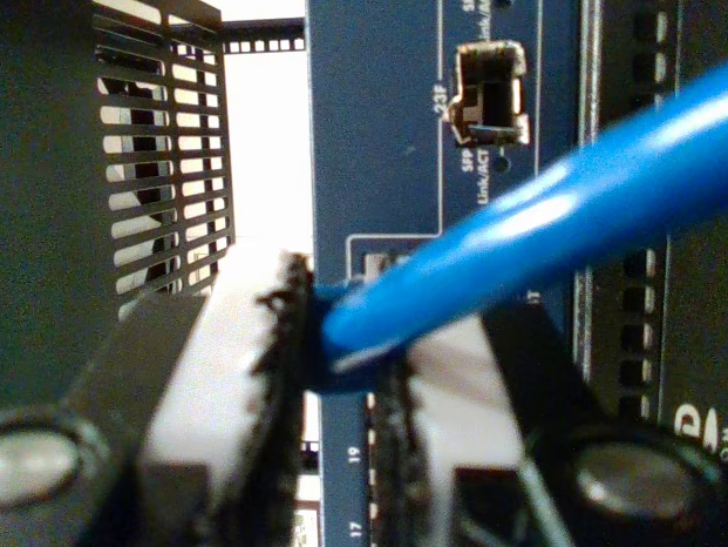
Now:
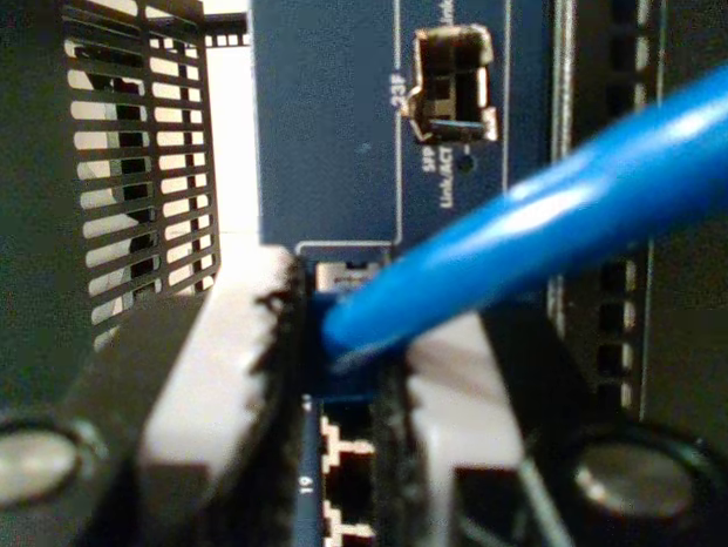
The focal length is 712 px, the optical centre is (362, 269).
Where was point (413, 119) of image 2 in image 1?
[453, 124]
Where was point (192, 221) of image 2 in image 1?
[209, 223]
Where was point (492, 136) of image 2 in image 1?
[525, 140]
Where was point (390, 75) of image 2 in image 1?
[433, 85]
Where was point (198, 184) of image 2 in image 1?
[215, 188]
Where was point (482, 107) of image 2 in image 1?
[516, 114]
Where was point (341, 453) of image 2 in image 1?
hidden
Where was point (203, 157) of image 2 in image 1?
[220, 161]
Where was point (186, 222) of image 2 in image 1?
[204, 224]
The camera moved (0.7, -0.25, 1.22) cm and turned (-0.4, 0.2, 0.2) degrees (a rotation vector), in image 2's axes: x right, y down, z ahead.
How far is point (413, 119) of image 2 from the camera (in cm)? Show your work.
Match in image 1: (453, 124)
Lens distortion: small
With the camera's turn undone = (453, 124) rotated by (0.4, -0.2, -0.2) degrees = (450, 119)
Disparity in x = 450 - 413 = 37 px
Pixels from centre = 450 - 362 = 88 px
Depth = (focal length * move right - pixels from centre * move ahead) / disparity = (712 * 0.7 - 88 * 1.22) / 37 = (498.4 - 107.36) / 37 = 391.04 / 37 = 10.6 cm
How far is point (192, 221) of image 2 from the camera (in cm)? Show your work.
Match in image 1: (209, 223)
Lens distortion: small
With the camera's turn undone = (209, 223) rotated by (0.4, -0.2, -0.2) degrees = (206, 219)
Disparity in x = 206 - 192 = 14 px
Pixels from centre = 206 - 362 = -156 px
Depth = (focal length * move right - pixels from centre * move ahead) / disparity = (712 * 0.7 - (-156) * 1.22) / 14 = (498.4 - (-190.32)) / 14 = 688.72 / 14 = 49.2 cm
